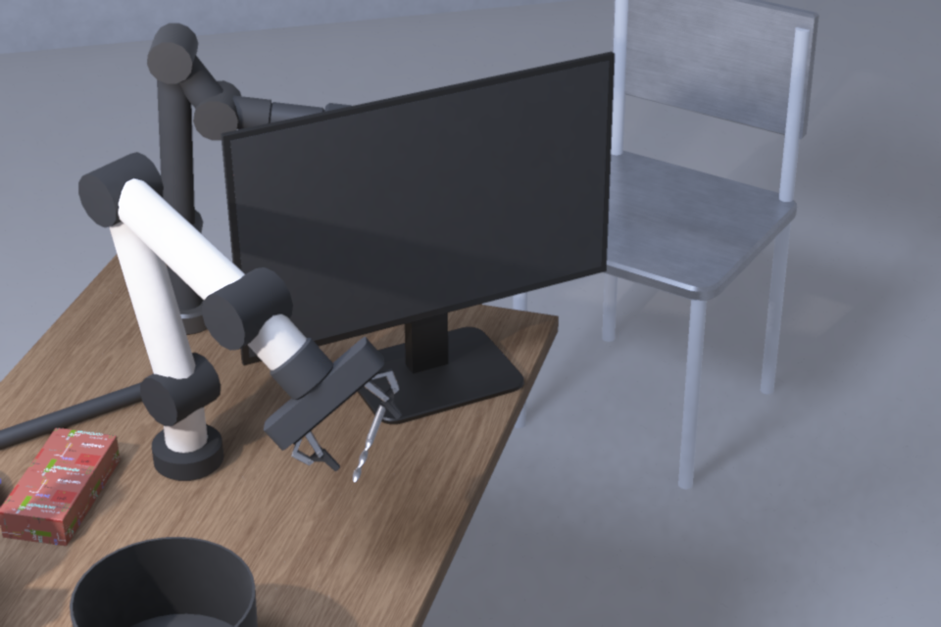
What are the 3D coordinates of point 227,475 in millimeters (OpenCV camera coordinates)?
(-314, 210, 2305)

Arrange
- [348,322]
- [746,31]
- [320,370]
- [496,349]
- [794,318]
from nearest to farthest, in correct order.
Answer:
[320,370] → [348,322] → [496,349] → [746,31] → [794,318]

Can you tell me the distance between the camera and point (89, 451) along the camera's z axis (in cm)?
228.2

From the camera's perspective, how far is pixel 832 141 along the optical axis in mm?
4725

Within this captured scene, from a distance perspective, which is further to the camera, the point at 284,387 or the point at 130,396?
the point at 130,396

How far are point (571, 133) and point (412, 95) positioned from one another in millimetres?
253

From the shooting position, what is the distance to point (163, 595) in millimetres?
2058

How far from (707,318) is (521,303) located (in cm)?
66.6

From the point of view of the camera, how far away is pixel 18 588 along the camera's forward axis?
6.963 feet

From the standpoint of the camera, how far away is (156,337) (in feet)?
7.259

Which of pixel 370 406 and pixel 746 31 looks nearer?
pixel 370 406

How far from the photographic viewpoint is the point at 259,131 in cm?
217.5

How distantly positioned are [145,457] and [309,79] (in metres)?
2.864

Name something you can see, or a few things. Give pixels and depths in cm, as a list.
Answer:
- box (59, 487): 221.9 cm

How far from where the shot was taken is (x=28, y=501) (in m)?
2.196

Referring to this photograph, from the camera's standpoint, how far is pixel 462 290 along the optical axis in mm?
2434

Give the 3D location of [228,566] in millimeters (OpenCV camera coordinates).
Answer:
(-273, 286, 2012)

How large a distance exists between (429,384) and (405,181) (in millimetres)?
311
